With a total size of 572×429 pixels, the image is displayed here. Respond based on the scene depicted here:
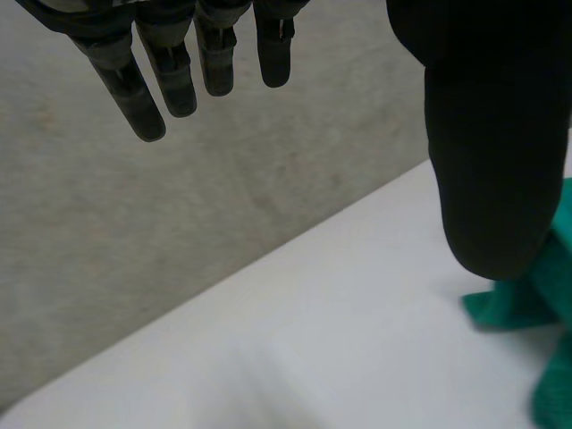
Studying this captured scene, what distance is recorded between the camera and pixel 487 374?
14.30 inches

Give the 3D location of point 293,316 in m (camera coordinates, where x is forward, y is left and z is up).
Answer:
(0.547, -0.011, -0.155)

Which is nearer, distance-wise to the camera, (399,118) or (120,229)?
(120,229)

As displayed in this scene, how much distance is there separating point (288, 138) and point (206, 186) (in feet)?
0.661

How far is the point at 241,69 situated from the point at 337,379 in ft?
1.878

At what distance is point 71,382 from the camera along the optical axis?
595mm

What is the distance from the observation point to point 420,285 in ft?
1.672

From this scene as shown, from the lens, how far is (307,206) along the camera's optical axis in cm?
79.0

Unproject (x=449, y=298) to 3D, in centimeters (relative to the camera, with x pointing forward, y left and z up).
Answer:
(47.1, -21.9, -10.9)

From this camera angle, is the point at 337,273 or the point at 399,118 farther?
the point at 399,118

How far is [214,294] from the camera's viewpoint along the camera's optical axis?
0.690 m

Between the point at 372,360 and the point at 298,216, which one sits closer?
the point at 372,360

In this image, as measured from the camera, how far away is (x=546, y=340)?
14.90 inches

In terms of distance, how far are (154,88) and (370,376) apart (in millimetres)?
574

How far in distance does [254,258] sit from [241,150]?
229 mm

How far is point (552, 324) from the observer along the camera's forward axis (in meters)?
0.393

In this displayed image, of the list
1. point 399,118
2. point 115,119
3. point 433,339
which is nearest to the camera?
point 433,339

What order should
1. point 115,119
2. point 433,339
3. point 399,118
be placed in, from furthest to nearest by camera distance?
point 399,118, point 115,119, point 433,339

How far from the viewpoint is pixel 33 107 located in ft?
1.810

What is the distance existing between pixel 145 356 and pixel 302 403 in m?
0.315

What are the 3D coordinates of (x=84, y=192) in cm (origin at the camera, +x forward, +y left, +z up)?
(60.0, 34.8, 4.3)

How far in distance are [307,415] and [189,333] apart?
0.285 m

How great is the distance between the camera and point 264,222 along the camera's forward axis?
29.59 inches
